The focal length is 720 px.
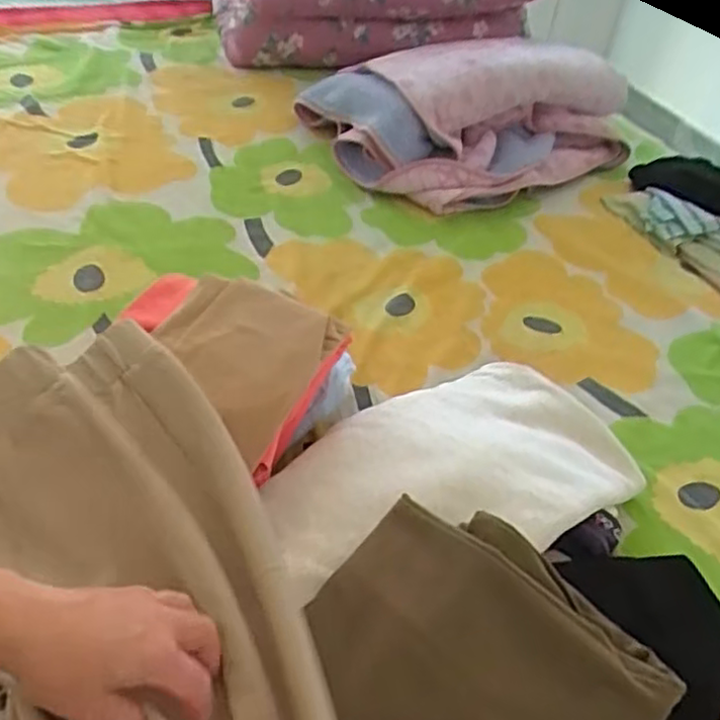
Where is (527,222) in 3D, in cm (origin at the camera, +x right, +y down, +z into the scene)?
(25.8, -21.1, 110.5)

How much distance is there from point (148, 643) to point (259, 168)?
891 millimetres

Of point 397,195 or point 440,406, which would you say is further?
point 397,195

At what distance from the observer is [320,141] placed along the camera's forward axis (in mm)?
1259

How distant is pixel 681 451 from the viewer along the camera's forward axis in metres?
0.809

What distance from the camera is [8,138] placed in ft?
4.183

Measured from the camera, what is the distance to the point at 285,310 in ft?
2.278

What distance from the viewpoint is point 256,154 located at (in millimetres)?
1210

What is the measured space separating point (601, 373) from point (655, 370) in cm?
7.0

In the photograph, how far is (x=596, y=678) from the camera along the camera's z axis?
49.8 cm

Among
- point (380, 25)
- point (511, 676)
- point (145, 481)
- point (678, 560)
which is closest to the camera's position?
point (511, 676)

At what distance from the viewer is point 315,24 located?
1326mm

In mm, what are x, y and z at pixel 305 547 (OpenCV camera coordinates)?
(-45, 156, 596)

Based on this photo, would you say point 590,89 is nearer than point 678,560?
No

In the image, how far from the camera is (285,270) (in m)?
0.997

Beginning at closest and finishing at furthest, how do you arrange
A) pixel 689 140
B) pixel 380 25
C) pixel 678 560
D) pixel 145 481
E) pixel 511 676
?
pixel 511 676 < pixel 145 481 < pixel 678 560 < pixel 380 25 < pixel 689 140

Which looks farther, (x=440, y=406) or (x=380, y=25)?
(x=380, y=25)

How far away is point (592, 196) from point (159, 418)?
2.745 feet

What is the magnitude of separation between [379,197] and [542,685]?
0.782 meters

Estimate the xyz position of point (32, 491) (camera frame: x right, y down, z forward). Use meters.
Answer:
(-0.256, 0.103, 0.561)

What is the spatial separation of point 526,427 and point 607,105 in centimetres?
83.9

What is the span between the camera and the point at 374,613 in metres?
0.528

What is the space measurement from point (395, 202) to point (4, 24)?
1074 millimetres
